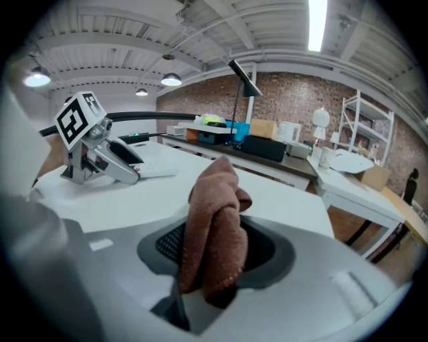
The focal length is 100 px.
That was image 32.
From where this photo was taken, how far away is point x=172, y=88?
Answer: About 3.694 m
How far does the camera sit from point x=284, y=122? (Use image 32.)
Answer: About 0.766 m
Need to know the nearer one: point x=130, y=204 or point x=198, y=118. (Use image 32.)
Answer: Point x=130, y=204
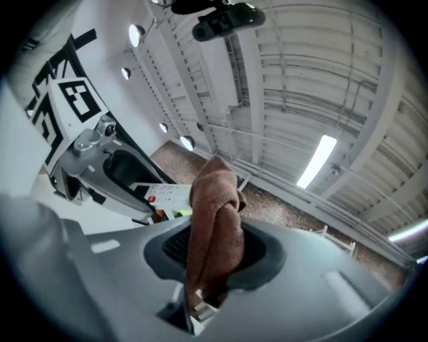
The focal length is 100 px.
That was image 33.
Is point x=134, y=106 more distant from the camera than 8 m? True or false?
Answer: False
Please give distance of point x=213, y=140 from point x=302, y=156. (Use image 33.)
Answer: About 2.857 m
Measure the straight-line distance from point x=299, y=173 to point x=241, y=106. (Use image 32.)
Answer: About 2.644 m
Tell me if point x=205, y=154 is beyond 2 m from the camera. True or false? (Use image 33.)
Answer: True
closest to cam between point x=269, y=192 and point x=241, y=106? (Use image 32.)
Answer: Point x=269, y=192
